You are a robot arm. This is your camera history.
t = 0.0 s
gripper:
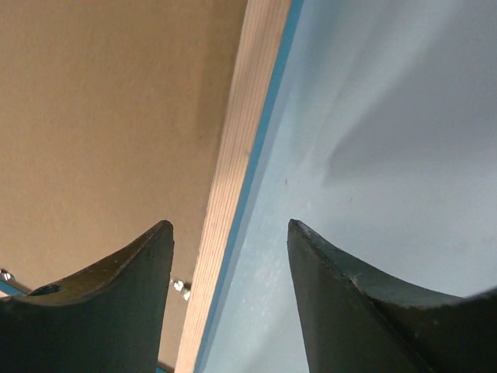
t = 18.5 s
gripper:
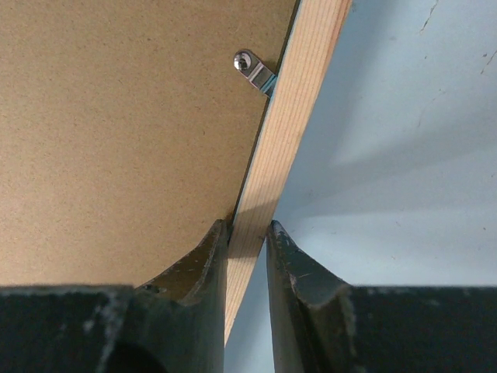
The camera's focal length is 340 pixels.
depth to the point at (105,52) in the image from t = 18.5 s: 12.2 cm
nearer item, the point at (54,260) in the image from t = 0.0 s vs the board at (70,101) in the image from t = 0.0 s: The board at (70,101) in the image from t = 0.0 s
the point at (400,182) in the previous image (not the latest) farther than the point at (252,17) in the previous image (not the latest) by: 2.9 cm
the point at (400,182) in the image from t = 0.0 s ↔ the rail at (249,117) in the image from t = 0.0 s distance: 7.1 cm
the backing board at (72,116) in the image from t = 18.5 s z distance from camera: 13.5 cm
